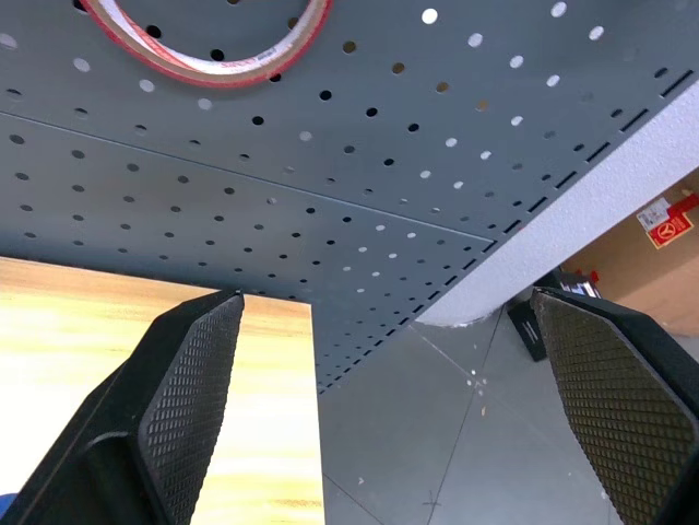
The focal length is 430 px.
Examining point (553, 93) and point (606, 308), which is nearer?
point (606, 308)

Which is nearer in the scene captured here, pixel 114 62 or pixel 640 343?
pixel 640 343

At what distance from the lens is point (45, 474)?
0.179ft

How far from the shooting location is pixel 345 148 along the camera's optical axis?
0.697ft

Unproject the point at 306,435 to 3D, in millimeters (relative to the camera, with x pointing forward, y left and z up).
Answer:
(254, 23, -103)

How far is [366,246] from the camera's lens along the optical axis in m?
0.29

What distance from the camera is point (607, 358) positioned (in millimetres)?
76

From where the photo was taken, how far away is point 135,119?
7.47 inches

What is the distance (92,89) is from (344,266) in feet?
0.60

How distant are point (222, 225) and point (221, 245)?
0.02 metres

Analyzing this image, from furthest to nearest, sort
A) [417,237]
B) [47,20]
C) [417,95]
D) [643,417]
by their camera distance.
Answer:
1. [417,237]
2. [417,95]
3. [47,20]
4. [643,417]

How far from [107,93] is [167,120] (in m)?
0.03

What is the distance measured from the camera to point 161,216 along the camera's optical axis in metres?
0.25

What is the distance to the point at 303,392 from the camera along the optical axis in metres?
0.26

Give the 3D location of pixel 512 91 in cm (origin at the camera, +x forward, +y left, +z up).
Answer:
(19.1, -7.5, 7.6)

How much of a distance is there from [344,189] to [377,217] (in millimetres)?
34

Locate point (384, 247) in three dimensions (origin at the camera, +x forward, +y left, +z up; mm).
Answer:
(293, -27, 10)

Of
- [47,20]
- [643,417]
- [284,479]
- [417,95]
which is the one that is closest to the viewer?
[643,417]

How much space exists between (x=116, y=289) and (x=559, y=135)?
25.0cm

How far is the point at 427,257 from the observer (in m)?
0.31

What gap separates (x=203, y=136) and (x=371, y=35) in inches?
3.52

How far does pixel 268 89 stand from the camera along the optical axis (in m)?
0.18

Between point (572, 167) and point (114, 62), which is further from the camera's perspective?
point (572, 167)
